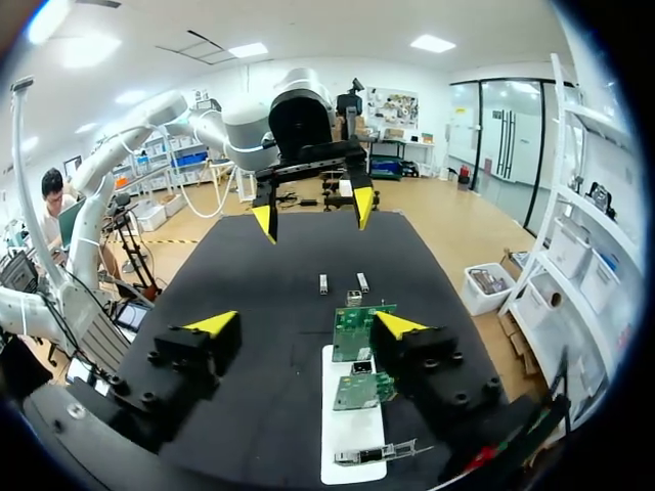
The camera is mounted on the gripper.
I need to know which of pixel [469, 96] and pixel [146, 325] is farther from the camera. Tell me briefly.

As for pixel [469, 96] and pixel [146, 325], the farther away is pixel [469, 96].

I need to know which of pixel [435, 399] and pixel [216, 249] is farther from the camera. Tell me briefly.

Of pixel [435, 399] and pixel [216, 249], the more remote from the camera is pixel [216, 249].

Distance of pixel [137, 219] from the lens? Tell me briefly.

Pixel [137, 219] is at a depth of 225.8 centimetres.

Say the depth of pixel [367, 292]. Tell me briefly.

Pixel [367, 292] sits 42.2 centimetres from the camera.

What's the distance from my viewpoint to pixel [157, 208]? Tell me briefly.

The range from the camera to pixel [157, 208] is 251.7 centimetres.

